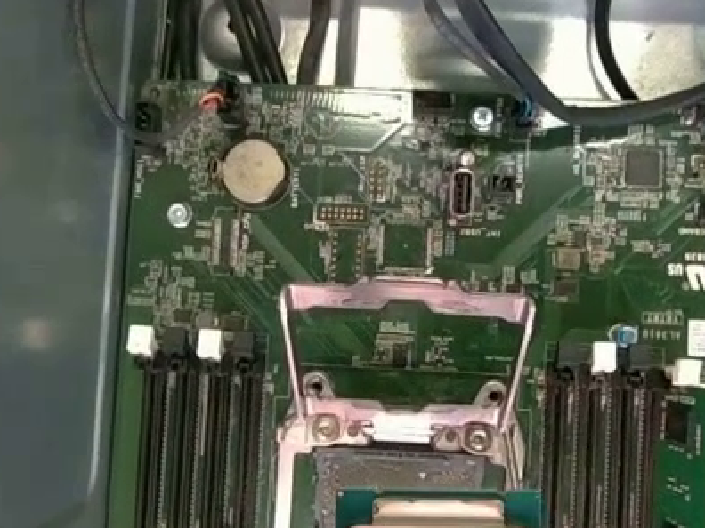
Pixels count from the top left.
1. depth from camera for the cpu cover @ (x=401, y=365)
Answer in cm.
21.9 cm.
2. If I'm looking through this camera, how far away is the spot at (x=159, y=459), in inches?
8.6 in.
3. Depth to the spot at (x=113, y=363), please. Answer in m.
0.224 m.
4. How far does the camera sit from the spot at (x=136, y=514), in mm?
218 mm.
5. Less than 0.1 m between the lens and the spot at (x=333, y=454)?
No.
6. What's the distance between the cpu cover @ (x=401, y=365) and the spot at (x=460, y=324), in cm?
2.2 cm.
